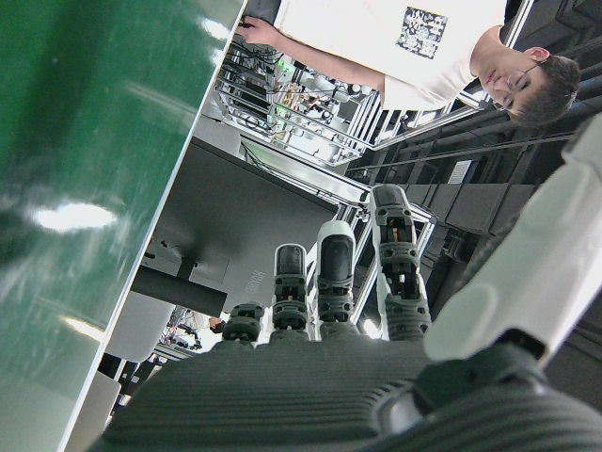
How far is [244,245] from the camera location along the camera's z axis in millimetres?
606

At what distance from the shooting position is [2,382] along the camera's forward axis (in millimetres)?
132

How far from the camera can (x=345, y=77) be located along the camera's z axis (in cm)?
136.5

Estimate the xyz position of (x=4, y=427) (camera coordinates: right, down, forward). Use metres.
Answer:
(-0.102, 0.068, 0.149)

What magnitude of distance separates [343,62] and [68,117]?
4.371 ft

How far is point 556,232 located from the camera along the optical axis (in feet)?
0.230

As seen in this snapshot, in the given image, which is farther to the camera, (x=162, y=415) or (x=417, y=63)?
(x=417, y=63)

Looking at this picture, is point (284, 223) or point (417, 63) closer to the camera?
point (284, 223)

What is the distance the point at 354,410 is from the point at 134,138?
0.422ft

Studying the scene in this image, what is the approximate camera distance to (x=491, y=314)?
7.0 cm

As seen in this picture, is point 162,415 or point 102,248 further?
point 102,248

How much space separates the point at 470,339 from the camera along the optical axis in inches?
2.83

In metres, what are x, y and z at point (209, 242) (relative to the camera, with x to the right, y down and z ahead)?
(-0.135, 0.019, 0.632)

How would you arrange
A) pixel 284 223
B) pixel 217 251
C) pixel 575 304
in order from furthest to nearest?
1. pixel 217 251
2. pixel 284 223
3. pixel 575 304

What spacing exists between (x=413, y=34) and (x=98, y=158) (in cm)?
131.2

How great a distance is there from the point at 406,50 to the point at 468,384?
4.498ft

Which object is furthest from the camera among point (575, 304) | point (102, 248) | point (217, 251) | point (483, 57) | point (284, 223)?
point (483, 57)

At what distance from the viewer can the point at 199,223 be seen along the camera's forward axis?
1.951ft

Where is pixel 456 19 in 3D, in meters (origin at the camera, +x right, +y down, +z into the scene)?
(0.438, -0.596, 1.236)

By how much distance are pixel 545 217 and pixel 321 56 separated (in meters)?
1.358

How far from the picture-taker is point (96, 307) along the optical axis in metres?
0.206

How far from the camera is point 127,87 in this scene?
0.133 meters
